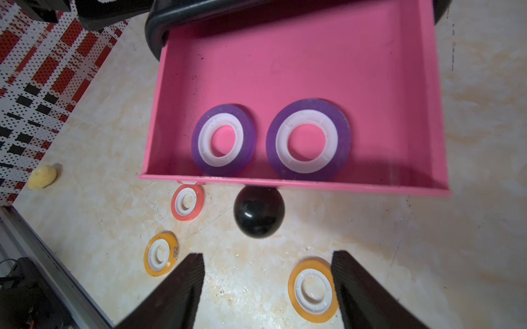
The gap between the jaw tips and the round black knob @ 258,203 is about 3.1 centimeters.
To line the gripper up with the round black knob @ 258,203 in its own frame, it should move 0.4 centimeters left and 2.0 centimeters up.
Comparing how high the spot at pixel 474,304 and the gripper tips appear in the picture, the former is lower.
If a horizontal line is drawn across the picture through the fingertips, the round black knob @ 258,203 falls above it.
